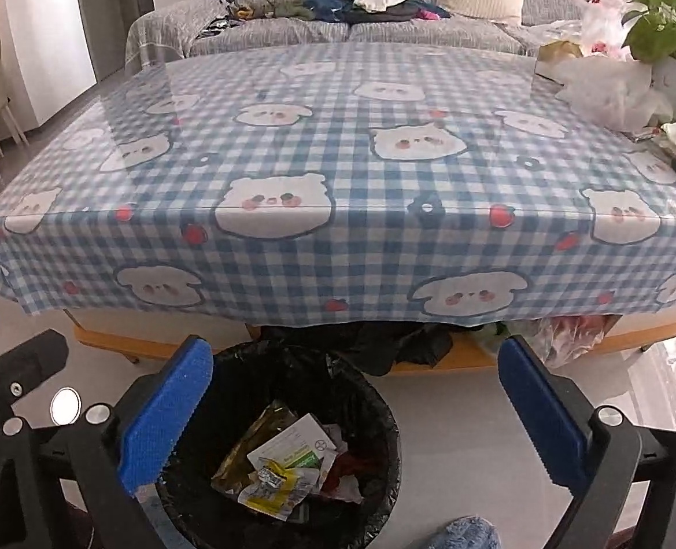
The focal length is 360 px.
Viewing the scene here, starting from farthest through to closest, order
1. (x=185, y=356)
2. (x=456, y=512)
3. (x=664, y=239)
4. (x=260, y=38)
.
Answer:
(x=260, y=38) → (x=456, y=512) → (x=664, y=239) → (x=185, y=356)

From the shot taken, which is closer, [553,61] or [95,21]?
[553,61]

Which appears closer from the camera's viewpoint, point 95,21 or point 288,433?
point 288,433

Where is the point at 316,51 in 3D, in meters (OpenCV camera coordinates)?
(-0.051, -0.455, 0.631)

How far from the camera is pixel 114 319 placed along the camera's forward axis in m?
0.512

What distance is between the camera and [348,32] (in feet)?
3.511

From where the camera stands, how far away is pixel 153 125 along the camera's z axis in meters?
0.433

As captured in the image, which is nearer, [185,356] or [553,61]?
[185,356]

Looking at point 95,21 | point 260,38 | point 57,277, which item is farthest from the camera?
point 95,21

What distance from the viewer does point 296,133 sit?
37.6cm

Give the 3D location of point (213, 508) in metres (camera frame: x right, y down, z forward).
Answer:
(-0.162, 0.302, 0.365)

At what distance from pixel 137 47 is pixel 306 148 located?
1291 millimetres

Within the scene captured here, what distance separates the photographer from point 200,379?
10.5 cm

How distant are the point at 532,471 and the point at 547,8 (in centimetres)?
202.7

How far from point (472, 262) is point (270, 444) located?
0.349 m

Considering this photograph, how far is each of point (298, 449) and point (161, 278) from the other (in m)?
0.278

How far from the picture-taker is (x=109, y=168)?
36.2 cm

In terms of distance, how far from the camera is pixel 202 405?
16.37 inches

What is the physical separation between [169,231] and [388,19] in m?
1.247

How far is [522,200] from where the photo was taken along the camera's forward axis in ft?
0.924

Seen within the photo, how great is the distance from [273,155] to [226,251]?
0.360 feet

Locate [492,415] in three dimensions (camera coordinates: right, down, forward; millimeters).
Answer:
(287, 274, 597)

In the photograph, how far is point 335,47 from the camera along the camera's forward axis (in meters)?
0.648
